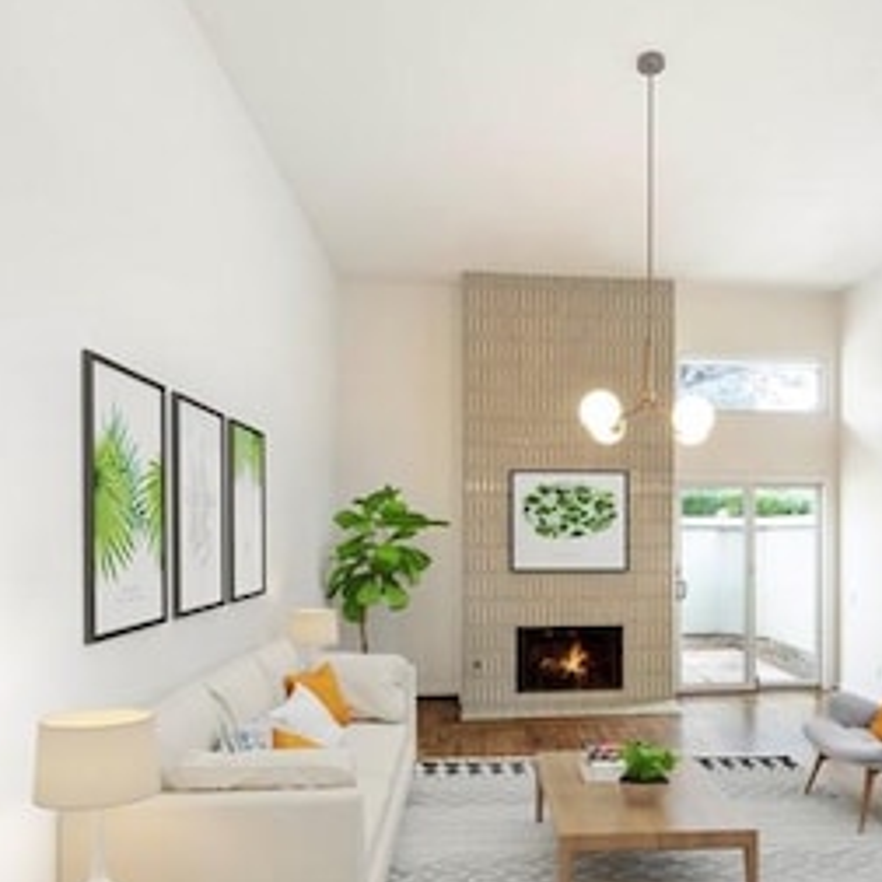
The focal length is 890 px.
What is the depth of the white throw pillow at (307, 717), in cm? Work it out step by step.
Edge pixels: (287, 695), (338, 745)
Actual size ≈ 30.6 cm
Apparent size = √((338 − 287)² + (745 − 695)²) = 71 px
Distance = focal length × actual size ÷ apparent size = 890 × 30.6 ÷ 71 = 383.6 cm
